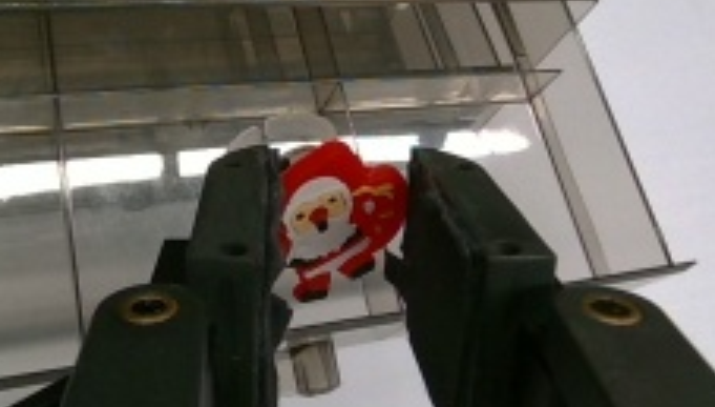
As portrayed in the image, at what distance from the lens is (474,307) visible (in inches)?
3.33

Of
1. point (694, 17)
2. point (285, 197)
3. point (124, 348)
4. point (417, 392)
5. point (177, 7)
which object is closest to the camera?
point (124, 348)

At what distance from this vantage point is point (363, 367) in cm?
24.1

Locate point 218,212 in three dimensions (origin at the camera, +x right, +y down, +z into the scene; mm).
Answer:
(-19, 1, 90)

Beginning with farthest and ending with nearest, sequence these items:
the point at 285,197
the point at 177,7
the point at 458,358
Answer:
the point at 177,7, the point at 285,197, the point at 458,358

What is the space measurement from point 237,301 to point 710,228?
11.85 inches

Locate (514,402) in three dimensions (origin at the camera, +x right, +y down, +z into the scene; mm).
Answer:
(19, 25, 87)

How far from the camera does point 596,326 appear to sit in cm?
7.5

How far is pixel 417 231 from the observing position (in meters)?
0.106

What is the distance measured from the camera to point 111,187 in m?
0.236

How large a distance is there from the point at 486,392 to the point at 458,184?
30 mm

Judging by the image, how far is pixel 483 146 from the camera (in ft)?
0.967

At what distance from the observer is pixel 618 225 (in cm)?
19.1

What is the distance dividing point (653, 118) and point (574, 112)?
161 mm

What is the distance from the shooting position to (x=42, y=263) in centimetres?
21.7

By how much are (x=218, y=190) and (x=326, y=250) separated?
2.8 cm

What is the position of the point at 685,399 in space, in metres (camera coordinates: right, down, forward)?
(0.029, 0.018, 0.064)

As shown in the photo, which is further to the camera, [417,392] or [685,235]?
[685,235]

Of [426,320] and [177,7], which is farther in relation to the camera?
[177,7]

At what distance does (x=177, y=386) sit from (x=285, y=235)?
5.3cm

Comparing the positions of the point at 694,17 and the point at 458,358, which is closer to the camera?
the point at 458,358

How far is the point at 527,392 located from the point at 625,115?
28.4 cm

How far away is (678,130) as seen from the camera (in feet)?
1.137
